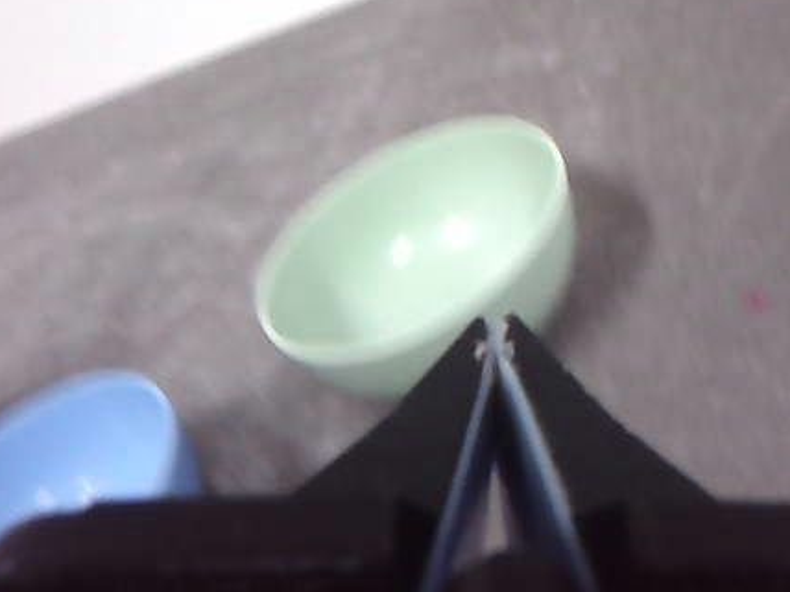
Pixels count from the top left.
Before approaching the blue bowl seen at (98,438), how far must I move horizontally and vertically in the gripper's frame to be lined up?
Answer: left: 16.5 cm and down: 15.4 cm
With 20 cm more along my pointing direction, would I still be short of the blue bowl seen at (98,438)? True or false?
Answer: false
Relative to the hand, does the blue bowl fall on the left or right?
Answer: left
